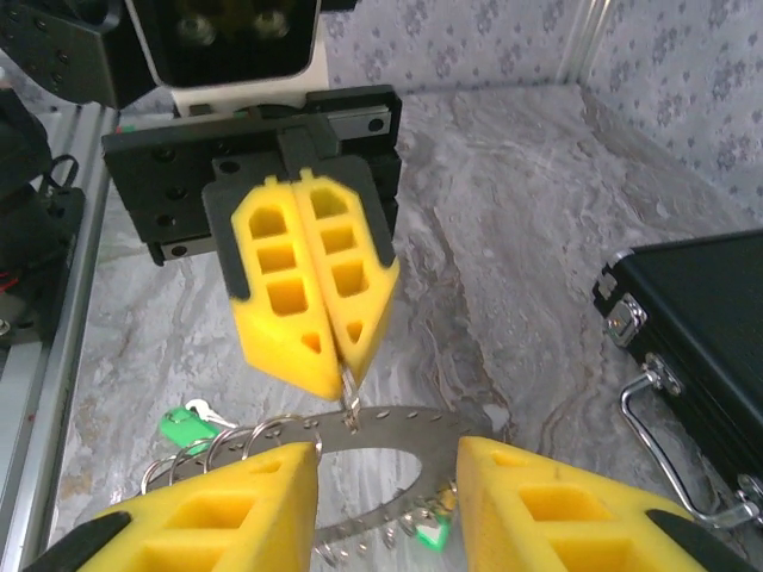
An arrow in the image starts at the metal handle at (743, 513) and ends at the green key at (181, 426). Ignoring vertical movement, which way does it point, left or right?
Left

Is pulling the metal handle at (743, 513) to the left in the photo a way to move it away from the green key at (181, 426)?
No

